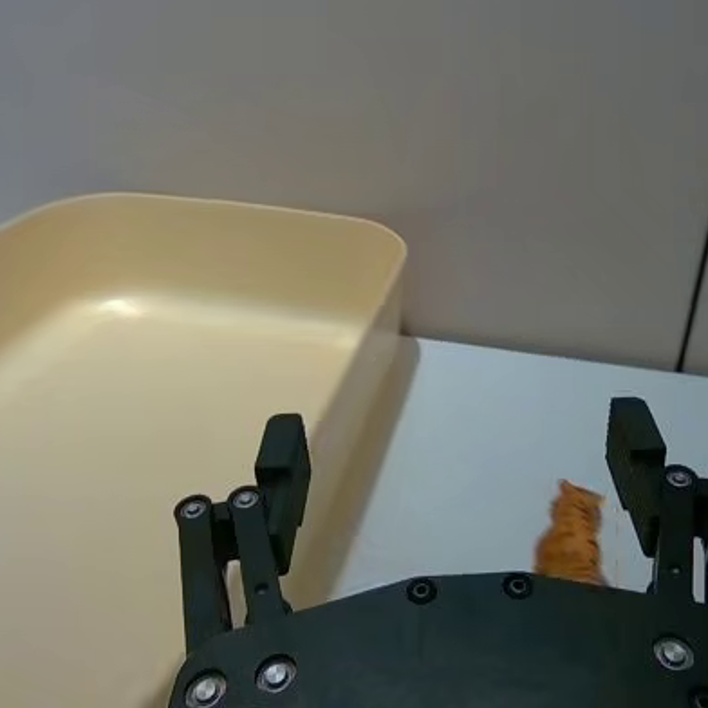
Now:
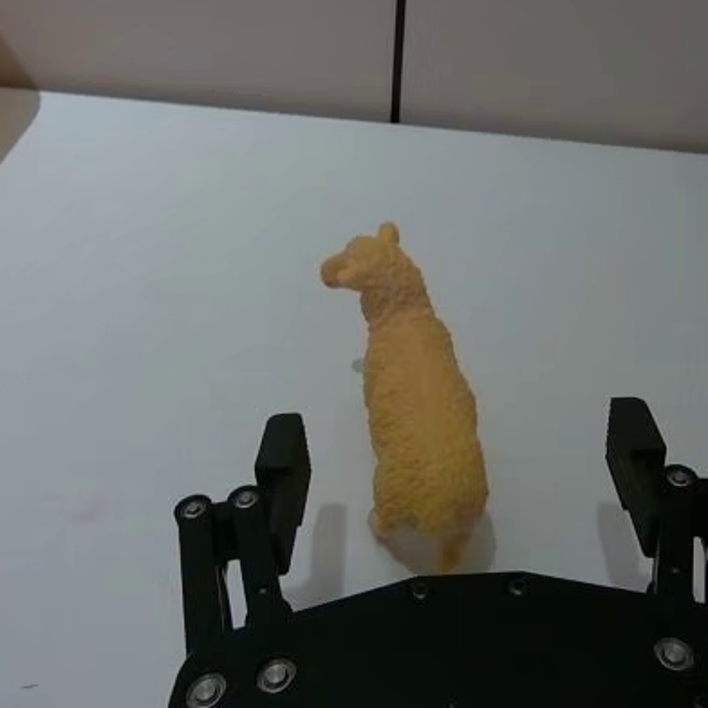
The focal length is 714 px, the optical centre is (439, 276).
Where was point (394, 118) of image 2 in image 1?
[678, 368]
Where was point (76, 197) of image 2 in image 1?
[462, 420]
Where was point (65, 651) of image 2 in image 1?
out of view
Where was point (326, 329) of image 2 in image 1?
hidden
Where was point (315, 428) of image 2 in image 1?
hidden
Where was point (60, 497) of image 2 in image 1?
hidden
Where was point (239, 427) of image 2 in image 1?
hidden
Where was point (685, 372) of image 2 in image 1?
out of view
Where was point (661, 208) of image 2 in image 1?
out of view
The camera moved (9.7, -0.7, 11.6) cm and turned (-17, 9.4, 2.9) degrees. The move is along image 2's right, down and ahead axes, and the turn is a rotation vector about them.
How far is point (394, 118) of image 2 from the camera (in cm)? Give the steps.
Match in image 1: (678, 368)
Lens distortion: small
With the camera's turn undone = (678, 368) rotated by (17, -9.4, -2.9) degrees = (553, 146)
Disparity in x = 553 − 394 = 159 px
Pixels from centre = 553 − 439 = 114 px
Depth = (focal length × move right − pixels from centre × move ahead) / disparity = (714 × 9.7 − 114 × 11.6) / 159 = (6925.8 − 1322.4) / 159 = 5603.4 / 159 = 35.2 cm
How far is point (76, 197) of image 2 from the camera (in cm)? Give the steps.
Match in image 1: (462, 420)
Lens distortion: small
With the camera's turn undone = (462, 420) rotated by (17, -9.4, -2.9) degrees = (346, 208)
Disparity in x = 346 − 76 = 270 px
Pixels from centre = 346 − 439 = -93 px
Depth = (focal length × move right − pixels from centre × move ahead) / disparity = (714 × 9.7 − (-93) × 11.6) / 270 = (6925.8 − (-1078.8)) / 270 = 8004.6 / 270 = 29.6 cm
